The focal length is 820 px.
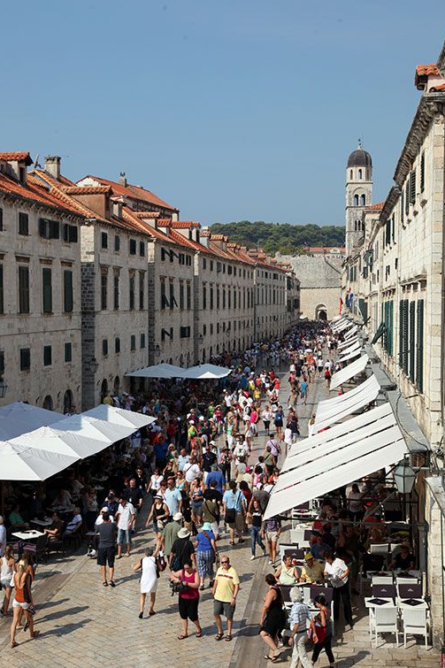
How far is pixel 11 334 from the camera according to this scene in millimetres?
26229

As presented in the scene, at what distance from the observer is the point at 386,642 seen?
12323 mm

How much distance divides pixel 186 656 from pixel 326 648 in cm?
202

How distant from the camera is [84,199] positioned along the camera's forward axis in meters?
36.0

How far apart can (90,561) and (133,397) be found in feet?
65.4

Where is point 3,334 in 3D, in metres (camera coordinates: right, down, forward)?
(-6.85, 0.03, 25.68)

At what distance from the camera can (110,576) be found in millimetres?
15291

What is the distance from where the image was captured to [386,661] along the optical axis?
11.6 meters

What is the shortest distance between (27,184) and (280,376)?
2811 cm

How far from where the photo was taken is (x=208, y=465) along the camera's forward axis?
21.7m

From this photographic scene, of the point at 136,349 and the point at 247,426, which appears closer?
the point at 247,426

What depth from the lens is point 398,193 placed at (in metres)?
21.6

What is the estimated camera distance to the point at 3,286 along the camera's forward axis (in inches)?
1009

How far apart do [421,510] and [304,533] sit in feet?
8.81

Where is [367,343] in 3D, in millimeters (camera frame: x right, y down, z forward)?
(6095, 409, 34502)

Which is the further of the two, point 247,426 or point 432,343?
point 247,426

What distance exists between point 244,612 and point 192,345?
138 ft

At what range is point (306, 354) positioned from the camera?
203ft

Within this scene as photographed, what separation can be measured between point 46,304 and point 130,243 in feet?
36.3

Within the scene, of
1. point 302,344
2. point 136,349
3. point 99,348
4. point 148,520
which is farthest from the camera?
point 302,344

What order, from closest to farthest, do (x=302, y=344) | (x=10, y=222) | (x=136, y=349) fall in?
1. (x=10, y=222)
2. (x=136, y=349)
3. (x=302, y=344)

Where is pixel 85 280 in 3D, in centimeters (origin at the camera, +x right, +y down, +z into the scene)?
(-579, -228, 3460)

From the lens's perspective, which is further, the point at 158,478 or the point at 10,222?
the point at 10,222
